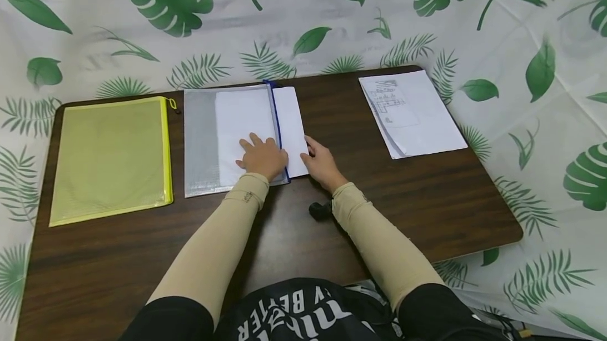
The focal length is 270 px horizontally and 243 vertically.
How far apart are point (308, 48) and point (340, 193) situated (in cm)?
43.8

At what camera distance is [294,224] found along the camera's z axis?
0.578 m

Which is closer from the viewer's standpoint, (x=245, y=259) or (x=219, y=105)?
(x=245, y=259)

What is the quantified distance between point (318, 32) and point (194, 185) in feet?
1.638

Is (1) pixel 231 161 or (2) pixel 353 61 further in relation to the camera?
(2) pixel 353 61

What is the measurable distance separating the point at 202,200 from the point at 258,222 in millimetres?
132

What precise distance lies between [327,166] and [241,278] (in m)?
0.302

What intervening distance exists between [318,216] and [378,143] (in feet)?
0.906

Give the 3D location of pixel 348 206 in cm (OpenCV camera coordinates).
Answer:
(8.6, 7.5, 50.3)

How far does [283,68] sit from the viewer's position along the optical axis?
733 mm

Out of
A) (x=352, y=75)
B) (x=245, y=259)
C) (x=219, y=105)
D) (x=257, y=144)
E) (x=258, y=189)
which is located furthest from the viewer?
(x=352, y=75)

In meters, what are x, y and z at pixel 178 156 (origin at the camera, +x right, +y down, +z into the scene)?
(-0.291, -0.037, 0.623)

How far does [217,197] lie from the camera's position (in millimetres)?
587

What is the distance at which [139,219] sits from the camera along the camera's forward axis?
55.9 centimetres

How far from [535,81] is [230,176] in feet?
2.137

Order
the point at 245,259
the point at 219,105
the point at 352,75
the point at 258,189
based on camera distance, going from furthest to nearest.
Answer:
the point at 352,75
the point at 219,105
the point at 245,259
the point at 258,189

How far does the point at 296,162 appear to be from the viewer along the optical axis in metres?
0.626

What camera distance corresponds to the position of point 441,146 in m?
0.683

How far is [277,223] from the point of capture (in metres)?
0.578

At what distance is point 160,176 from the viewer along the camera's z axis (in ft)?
1.936

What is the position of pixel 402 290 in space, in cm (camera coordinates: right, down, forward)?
(14.8, 19.9, 39.6)

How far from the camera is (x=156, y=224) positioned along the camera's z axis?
0.555 m

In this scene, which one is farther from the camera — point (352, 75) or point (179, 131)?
point (352, 75)
